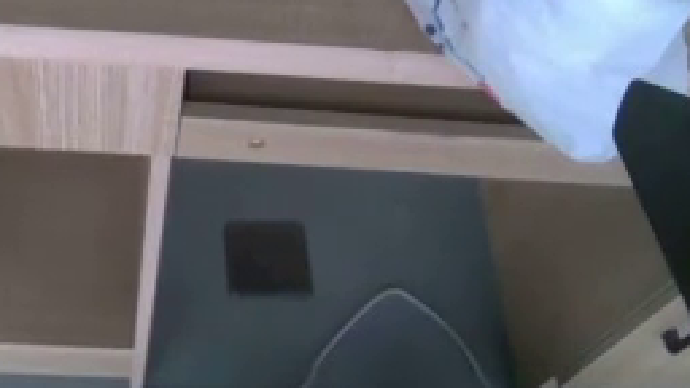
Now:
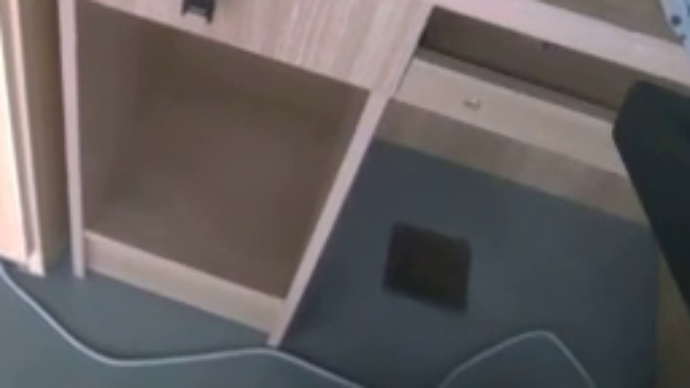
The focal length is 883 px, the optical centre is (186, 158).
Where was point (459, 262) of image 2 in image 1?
[296, 244]
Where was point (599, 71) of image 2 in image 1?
[367, 88]
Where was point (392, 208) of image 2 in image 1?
[217, 211]
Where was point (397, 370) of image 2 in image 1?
[263, 374]
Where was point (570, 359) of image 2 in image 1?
[420, 310]
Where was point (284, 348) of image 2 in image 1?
out of view
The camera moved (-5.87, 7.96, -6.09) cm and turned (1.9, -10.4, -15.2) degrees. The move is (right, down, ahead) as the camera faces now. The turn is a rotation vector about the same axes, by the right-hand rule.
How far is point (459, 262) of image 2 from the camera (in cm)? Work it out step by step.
In image 1: (296, 244)
Lens distortion: small
Corrected for the turn = (296, 244) rotated by (-1.9, 10.4, 15.2) degrees = (431, 326)
Parallax in y = 326 − 262 = 64 px
Pixels from centre = 326 − 158 = 168 px
Depth = (focal length × move down − pixels from centre × move ahead) ÷ parallax = (883 × 7.96 − 168 × (-6.09)) ÷ 64 = (7028.68 − (-1023.12)) ÷ 64 = 8051.8 ÷ 64 = 125.8 cm
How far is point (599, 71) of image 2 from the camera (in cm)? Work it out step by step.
In image 1: (367, 88)
Lens distortion: small
Corrected for the turn = (367, 88) rotated by (-1.9, 10.4, 15.2) degrees = (549, 189)
Parallax in y = 189 − 71 = 118 px
Pixels from centre = 189 − 158 = 31 px
Depth = (focal length × move down − pixels from centre × move ahead) ÷ parallax = (883 × 7.96 − 31 × (-6.09)) ÷ 118 = (7028.68 − (-188.79)) ÷ 118 = 7217.47 ÷ 118 = 61.2 cm
